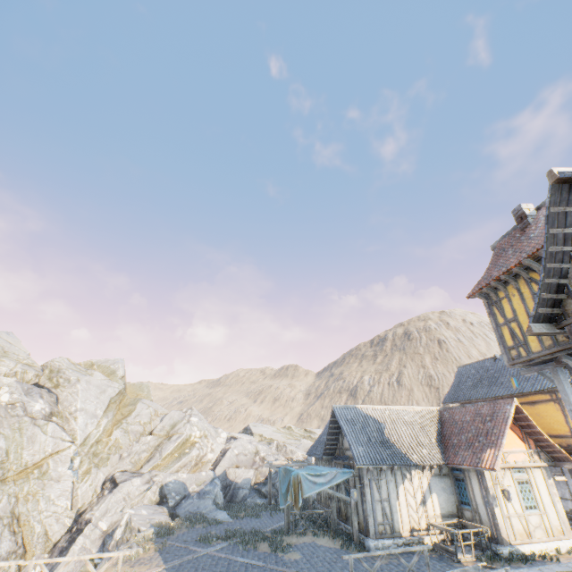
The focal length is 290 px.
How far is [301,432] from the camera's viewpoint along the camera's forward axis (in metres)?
40.1

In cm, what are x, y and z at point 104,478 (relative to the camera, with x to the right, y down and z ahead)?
(-1423, 1507, 2238)

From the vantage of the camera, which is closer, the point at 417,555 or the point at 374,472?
the point at 417,555

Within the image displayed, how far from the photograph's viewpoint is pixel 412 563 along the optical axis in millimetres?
9930

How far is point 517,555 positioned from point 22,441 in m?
30.2

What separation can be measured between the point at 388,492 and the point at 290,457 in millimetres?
17160

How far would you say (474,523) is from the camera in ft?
45.9

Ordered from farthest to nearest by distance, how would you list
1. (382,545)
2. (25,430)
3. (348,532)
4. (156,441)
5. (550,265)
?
(156,441) > (25,430) > (348,532) > (382,545) > (550,265)

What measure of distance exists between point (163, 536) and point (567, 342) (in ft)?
66.1

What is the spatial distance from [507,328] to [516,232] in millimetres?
4536

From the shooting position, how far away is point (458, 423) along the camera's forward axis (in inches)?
667

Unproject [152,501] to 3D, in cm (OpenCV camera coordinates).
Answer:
(-953, 1540, 2041)

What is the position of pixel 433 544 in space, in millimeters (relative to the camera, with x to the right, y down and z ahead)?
(6775, 11923, 13180)

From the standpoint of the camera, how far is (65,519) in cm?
1950

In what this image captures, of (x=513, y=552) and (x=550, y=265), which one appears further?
(x=513, y=552)

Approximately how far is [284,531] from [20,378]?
2529 centimetres

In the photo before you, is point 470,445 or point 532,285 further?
point 470,445

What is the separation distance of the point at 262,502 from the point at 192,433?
8.75 m

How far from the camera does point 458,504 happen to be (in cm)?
1492

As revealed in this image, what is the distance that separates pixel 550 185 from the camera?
657cm

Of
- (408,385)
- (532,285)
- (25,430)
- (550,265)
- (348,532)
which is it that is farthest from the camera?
(408,385)

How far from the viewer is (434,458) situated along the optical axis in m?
15.6

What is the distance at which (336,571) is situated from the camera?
1124 centimetres
